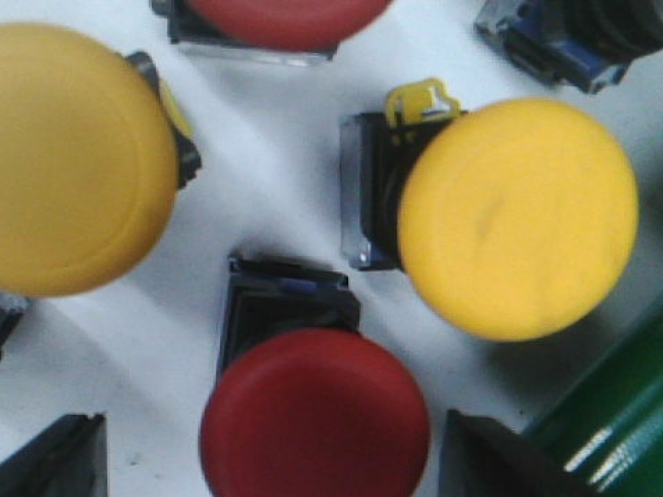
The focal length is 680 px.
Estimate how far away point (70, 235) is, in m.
0.099
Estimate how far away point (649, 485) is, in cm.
12.8
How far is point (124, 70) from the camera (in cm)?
9.6
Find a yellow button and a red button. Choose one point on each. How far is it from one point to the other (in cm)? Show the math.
Yellow button: at (36, 160), depth: about 9.6 cm
Red button: at (315, 428), depth: about 11.0 cm
Gap across the image: about 5.6 cm
Depth gap = 11.0 - 9.6 = 1.4 cm
Straight-line distance = sqrt(gap across the image^2 + depth gap^2) = sqrt(5.6^2 + 1.4^2) = 5.8 cm
